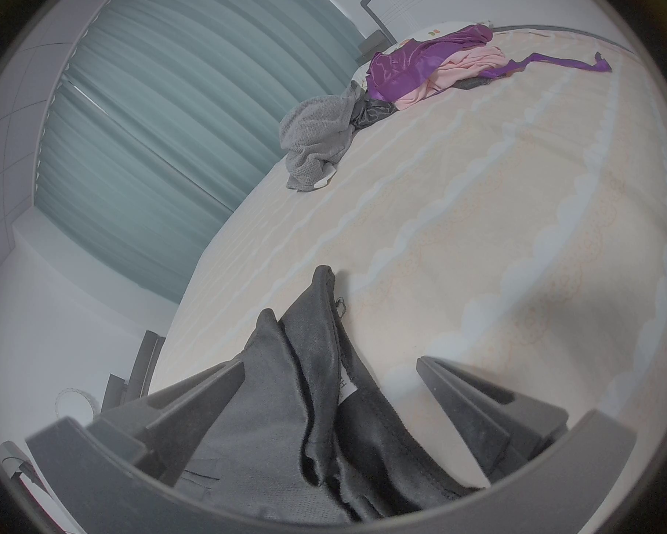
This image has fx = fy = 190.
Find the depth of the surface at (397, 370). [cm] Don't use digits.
Nine centimetres

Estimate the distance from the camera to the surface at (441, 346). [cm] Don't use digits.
Eight centimetres

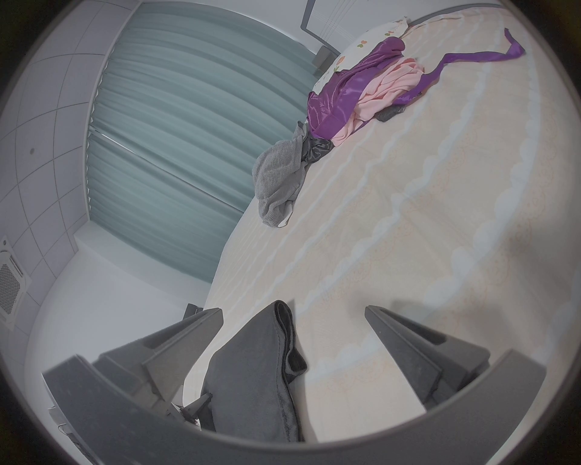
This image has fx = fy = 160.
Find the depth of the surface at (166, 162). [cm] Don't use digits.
One hundred twenty-eight centimetres

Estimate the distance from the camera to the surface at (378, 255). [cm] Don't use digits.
Thirteen centimetres

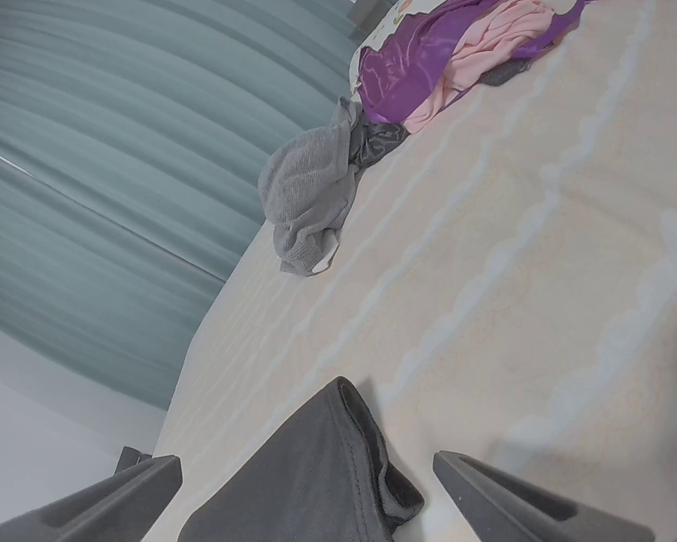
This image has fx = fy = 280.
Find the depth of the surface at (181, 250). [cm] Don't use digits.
One hundred fifty centimetres

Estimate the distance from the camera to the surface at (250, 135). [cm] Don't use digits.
One hundred thirty-four centimetres

